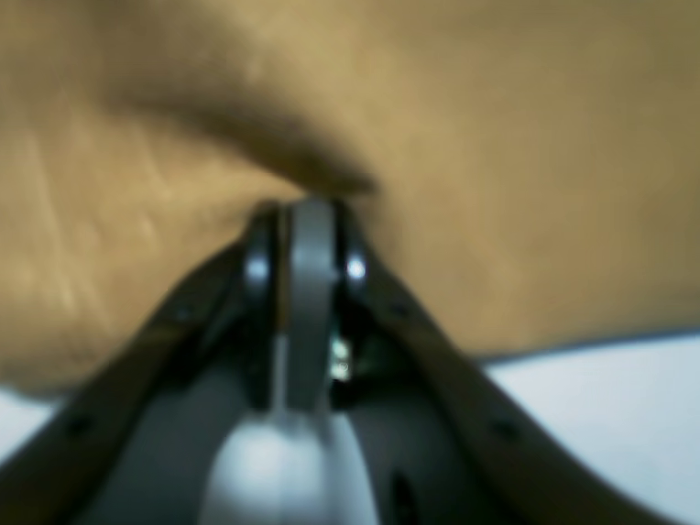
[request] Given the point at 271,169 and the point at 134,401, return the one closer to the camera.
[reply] The point at 134,401
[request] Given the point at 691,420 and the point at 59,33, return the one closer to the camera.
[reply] The point at 59,33
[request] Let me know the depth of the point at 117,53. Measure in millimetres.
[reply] ~104 mm
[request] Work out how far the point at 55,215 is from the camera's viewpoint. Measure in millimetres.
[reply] ~108 mm
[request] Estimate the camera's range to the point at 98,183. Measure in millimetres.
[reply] ~110 mm
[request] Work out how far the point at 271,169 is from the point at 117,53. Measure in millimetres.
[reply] ~41 mm
